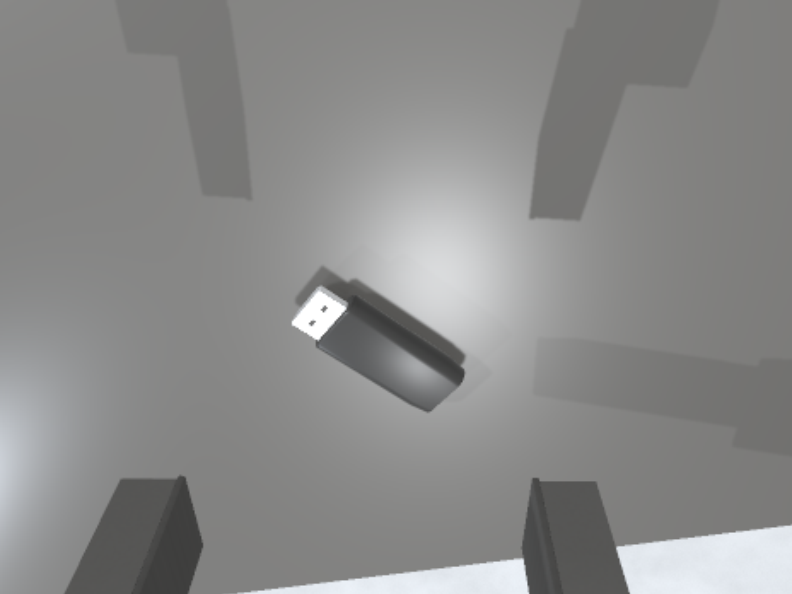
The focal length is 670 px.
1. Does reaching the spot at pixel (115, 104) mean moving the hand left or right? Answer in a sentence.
Relative to the gripper, the spot at pixel (115, 104) is on the left.
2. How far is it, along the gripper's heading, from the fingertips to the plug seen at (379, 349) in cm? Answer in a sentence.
In the gripper's forward direction, the gap from the tips to the plug seen at (379, 349) measures 5.9 centimeters.
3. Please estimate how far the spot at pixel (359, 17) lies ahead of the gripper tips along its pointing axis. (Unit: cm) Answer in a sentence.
The fingertips would come level with the spot at pixel (359, 17) after a forward move of 6.4 centimeters.
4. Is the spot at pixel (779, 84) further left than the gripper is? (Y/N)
N
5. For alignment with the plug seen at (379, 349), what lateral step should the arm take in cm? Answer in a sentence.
The side-to-side move that centers the gripper on the plug seen at (379, 349) is 0.1 centimeters to the right.
